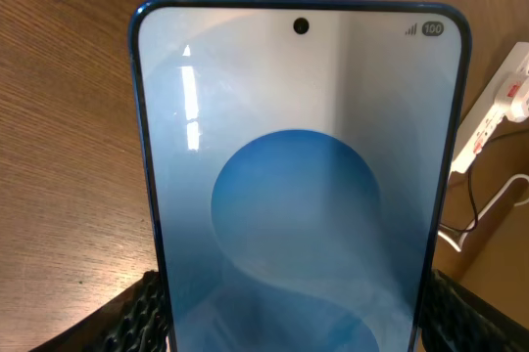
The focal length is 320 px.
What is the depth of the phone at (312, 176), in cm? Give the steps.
Real size ≈ 7.5 cm
Edges: (146, 176), (447, 176)
Apparent size = 447 - 146 = 301 px
Depth = focal length · real size / apparent size = 320 · 7.5 / 301 = 8.0 cm
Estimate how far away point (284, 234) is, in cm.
8.5
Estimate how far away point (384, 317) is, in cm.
9.3
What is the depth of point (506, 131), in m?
0.580
